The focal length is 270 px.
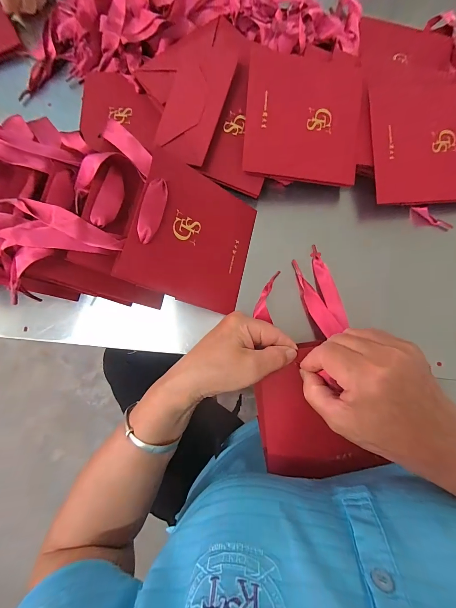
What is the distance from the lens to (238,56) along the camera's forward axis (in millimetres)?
311

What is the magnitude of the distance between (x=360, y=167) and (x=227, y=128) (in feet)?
0.56

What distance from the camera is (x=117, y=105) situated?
363 millimetres

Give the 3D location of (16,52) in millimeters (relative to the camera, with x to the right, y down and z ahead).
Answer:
(-330, -392, 417)

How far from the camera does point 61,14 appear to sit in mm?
372

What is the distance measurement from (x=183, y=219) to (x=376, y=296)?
0.30 meters

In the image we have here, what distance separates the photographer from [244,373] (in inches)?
8.71

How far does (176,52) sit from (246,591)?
53.7 centimetres

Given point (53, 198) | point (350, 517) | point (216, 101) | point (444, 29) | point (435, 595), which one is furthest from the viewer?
point (444, 29)

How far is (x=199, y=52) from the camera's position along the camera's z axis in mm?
338

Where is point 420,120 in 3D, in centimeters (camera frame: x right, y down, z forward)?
(23.5, -22.4, 32.6)

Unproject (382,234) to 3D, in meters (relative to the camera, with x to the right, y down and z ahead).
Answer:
(0.214, -0.097, 0.370)

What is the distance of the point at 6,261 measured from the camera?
9.17 inches

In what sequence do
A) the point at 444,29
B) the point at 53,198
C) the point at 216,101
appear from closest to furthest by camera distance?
the point at 53,198 < the point at 216,101 < the point at 444,29

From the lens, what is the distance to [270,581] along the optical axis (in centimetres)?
16.0

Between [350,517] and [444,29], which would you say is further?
[444,29]

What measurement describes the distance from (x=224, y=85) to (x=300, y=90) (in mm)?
91

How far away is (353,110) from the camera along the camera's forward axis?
1.063ft

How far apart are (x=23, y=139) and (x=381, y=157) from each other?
0.39 meters

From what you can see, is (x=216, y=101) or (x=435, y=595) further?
(x=216, y=101)

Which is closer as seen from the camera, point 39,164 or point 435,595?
point 435,595

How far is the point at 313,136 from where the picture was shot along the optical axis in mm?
320

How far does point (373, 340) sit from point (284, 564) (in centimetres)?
15.9
